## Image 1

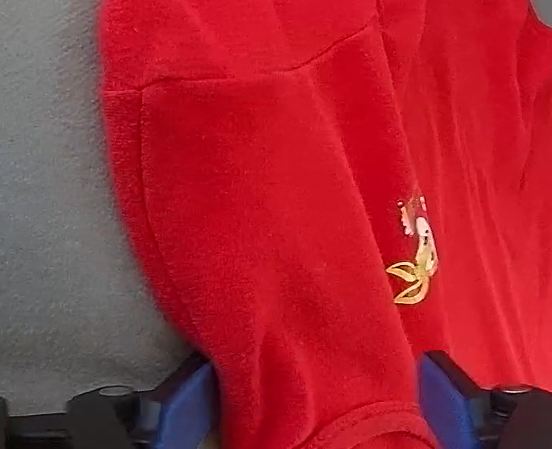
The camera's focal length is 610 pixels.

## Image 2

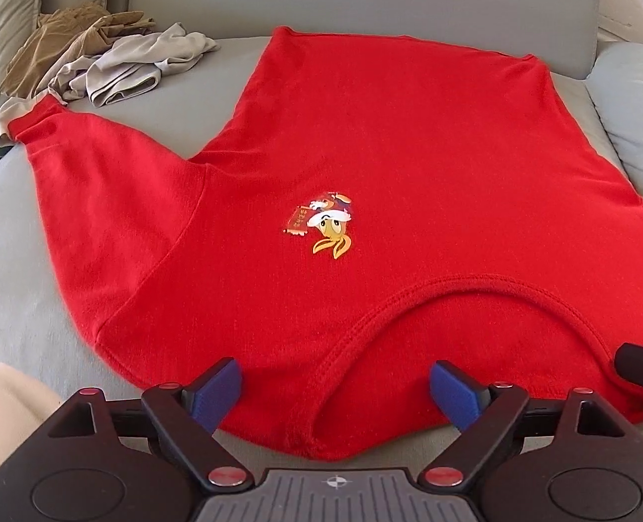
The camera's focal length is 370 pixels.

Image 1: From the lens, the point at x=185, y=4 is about 143 mm away.
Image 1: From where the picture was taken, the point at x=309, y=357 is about 160 mm away.
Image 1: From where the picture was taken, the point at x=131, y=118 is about 132 mm away.
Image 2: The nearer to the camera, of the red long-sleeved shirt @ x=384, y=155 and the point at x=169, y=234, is the point at x=169, y=234.
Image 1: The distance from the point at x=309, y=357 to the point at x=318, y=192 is 45 mm.
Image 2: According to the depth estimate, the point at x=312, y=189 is 241 mm from the camera.
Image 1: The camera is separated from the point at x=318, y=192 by 164 mm.
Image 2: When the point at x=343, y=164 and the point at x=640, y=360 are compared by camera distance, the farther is the point at x=343, y=164.
